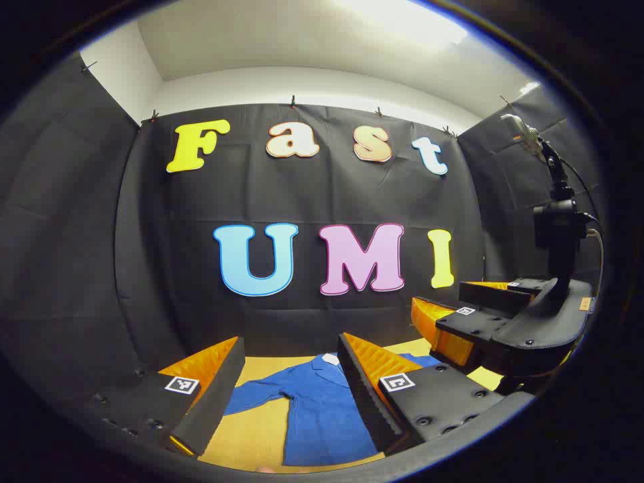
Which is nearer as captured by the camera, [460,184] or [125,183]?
[125,183]

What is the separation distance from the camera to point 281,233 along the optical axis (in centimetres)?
81.1

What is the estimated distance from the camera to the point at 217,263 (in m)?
0.762

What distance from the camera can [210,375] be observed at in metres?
0.081

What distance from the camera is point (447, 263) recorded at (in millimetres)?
914

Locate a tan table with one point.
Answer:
(254, 436)

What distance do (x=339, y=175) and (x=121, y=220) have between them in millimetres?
979

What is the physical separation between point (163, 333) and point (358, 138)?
54.06 inches

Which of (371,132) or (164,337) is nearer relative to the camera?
(164,337)

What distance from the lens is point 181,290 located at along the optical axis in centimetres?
72.7

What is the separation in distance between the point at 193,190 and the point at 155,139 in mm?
462

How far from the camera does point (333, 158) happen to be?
2.866 ft

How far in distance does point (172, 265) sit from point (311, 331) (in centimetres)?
66.5

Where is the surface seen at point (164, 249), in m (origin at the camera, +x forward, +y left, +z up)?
(0.725, 0.660, -0.033)

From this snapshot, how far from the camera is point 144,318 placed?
61.6cm

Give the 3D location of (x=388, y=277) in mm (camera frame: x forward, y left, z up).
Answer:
(861, -281, -167)

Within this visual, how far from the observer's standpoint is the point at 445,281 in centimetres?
90.6
